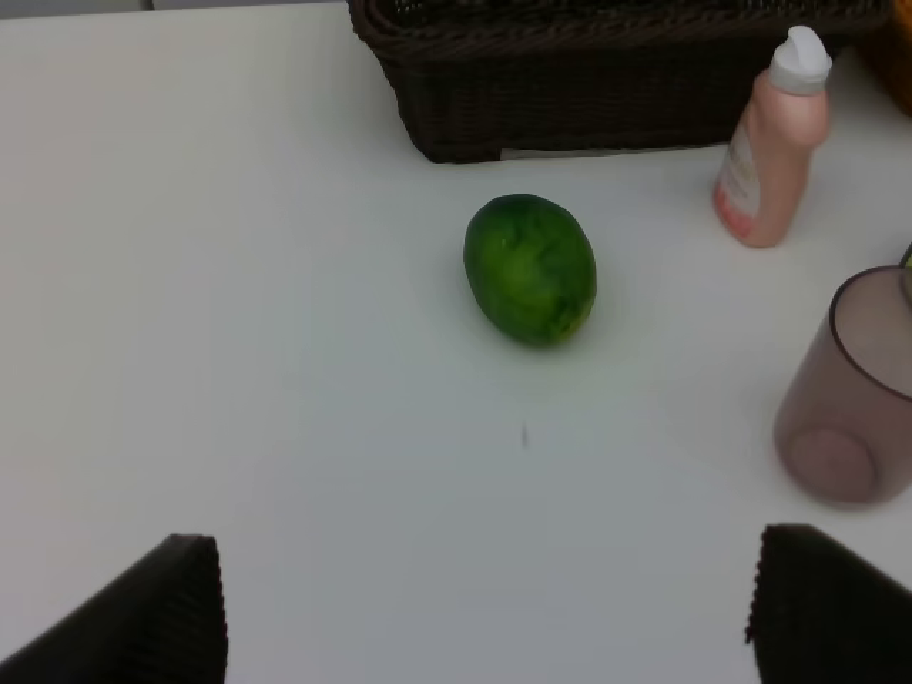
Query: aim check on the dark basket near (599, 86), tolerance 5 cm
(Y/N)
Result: N
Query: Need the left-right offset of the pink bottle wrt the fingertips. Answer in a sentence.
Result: That's 15.4 cm to the right.
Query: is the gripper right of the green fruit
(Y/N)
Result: N
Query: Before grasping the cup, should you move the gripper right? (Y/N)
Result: Y
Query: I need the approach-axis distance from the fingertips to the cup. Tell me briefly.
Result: 19.9 cm along the approach axis.
